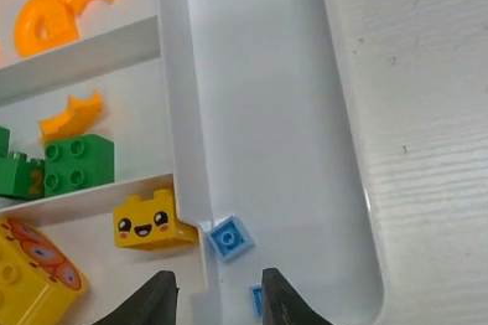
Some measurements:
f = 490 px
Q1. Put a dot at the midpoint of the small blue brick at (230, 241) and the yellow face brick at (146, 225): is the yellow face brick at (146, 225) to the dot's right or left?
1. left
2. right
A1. 1

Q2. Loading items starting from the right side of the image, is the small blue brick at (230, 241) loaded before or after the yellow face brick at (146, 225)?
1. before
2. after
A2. 1

